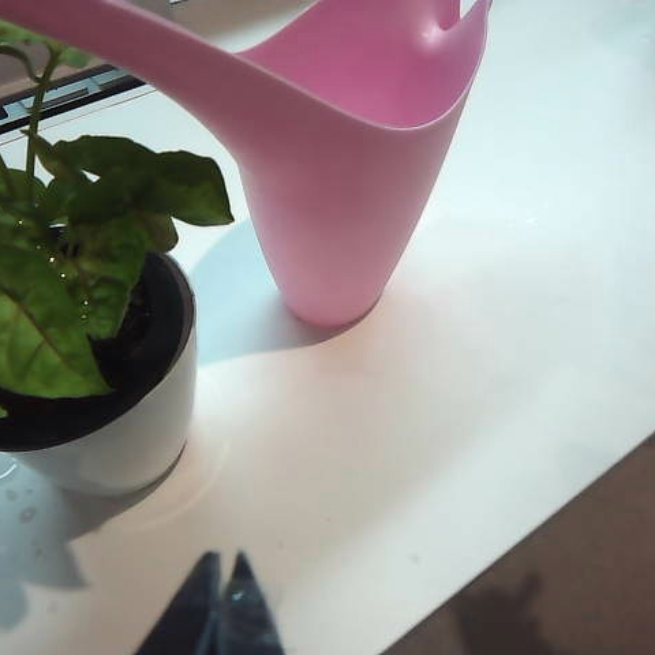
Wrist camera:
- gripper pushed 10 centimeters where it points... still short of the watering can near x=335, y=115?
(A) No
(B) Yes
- (B)
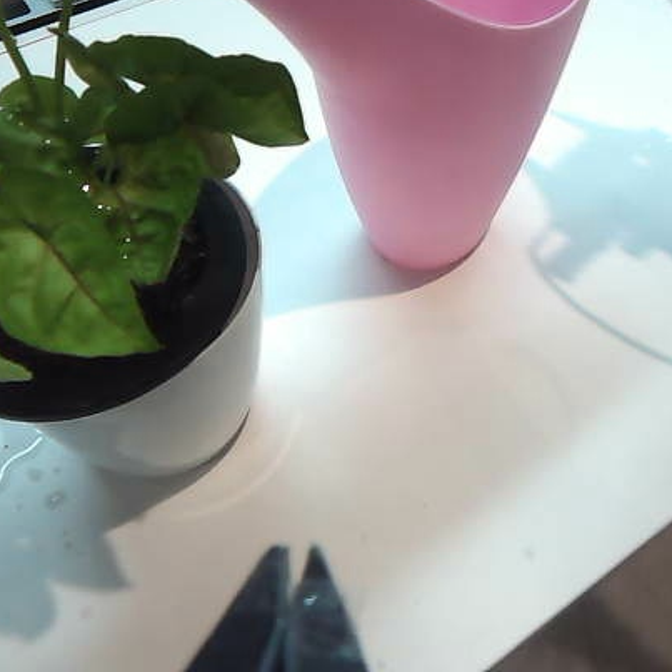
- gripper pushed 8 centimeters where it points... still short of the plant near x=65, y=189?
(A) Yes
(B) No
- (A)
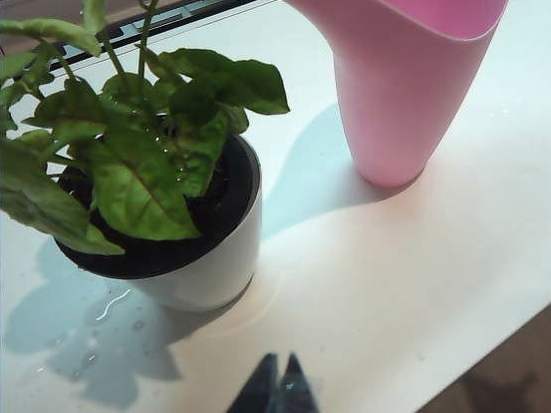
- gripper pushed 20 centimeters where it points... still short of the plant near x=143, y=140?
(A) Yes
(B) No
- (B)
